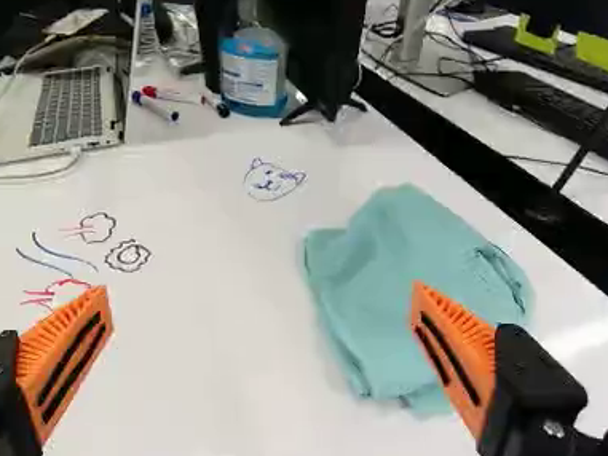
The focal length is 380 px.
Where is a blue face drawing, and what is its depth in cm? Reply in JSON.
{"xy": [272, 180], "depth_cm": 50.7}
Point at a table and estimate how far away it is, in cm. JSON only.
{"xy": [213, 404], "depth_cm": 29.3}
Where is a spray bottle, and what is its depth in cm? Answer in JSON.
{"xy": [252, 37], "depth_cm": 56.9}
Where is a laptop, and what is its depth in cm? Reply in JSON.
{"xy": [55, 110], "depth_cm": 62.8}
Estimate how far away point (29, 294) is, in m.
0.369
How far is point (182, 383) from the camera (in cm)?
30.5
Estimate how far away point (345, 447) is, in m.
0.270
